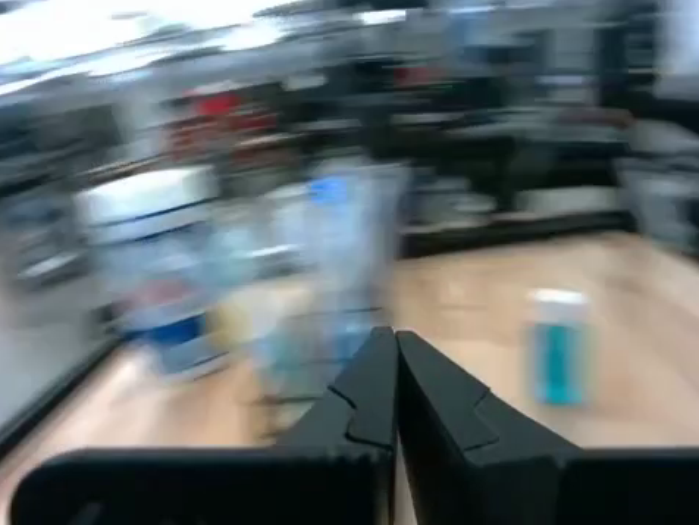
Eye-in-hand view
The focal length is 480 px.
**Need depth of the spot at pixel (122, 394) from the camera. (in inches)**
From the look of it, the spot at pixel (122, 394) is 19.7 in from the camera.

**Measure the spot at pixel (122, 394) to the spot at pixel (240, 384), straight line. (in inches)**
The spot at pixel (122, 394) and the spot at pixel (240, 384) are 5.1 in apart.

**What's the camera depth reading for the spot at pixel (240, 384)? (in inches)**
The spot at pixel (240, 384) appears at a camera distance of 19.2 in.

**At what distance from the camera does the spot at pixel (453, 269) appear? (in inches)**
The picture puts the spot at pixel (453, 269) at a depth of 27.2 in.

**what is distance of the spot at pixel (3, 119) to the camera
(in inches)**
The camera depth at the spot at pixel (3, 119) is 127.8 in.

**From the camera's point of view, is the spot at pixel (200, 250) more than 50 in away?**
No

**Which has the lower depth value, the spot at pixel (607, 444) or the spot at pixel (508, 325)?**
In the comparison between the spot at pixel (607, 444) and the spot at pixel (508, 325), the closer to the camera is the spot at pixel (607, 444).

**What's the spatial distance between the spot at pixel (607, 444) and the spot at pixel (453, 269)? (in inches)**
The distance separating the spot at pixel (607, 444) and the spot at pixel (453, 269) is roughly 14.9 in.

